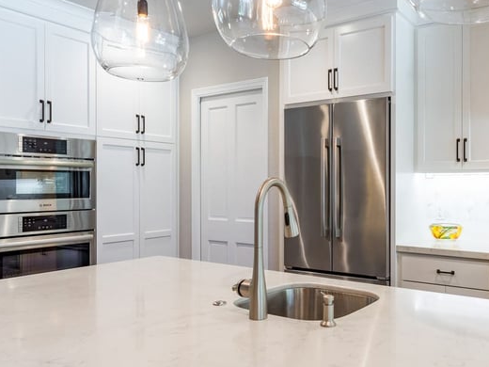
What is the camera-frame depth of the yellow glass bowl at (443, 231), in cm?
313.5
